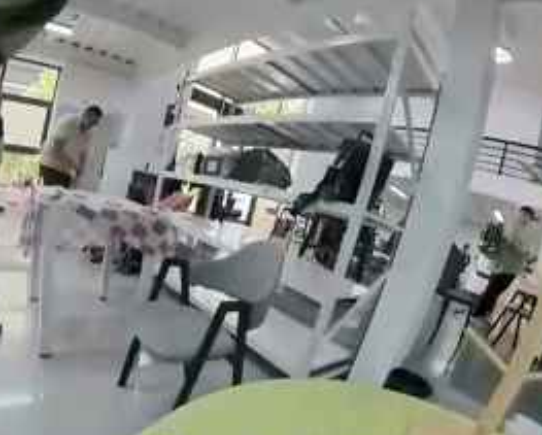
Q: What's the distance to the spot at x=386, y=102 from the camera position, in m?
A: I'd say 1.284 m.
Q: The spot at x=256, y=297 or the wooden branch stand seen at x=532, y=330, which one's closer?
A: The wooden branch stand seen at x=532, y=330 sits closer.
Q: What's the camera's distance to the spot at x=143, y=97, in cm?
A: Close to 517.6 cm.
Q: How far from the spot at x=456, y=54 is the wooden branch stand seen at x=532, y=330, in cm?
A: It comes to 173.9 cm.
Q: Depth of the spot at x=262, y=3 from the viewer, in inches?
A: It's roughly 103.7 in from the lens.
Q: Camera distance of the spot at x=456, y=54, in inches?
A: The camera is 59.5 in from the spot at x=456, y=54.
